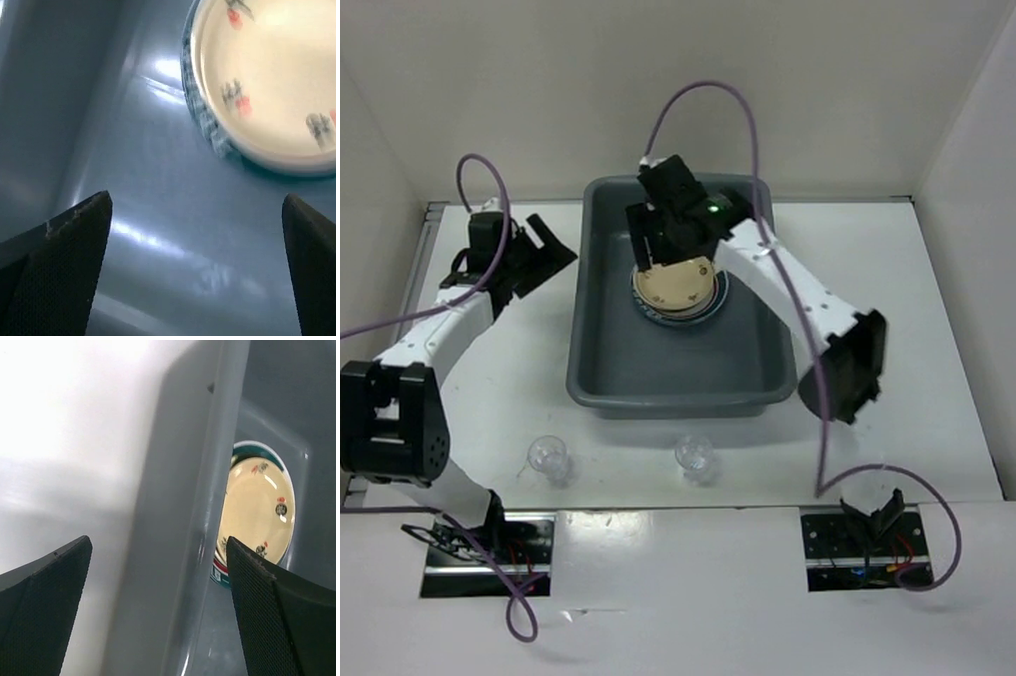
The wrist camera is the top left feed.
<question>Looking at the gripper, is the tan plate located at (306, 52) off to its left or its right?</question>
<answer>right</answer>
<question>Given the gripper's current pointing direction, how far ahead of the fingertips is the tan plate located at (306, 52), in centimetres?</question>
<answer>approx. 17.3 cm</answer>
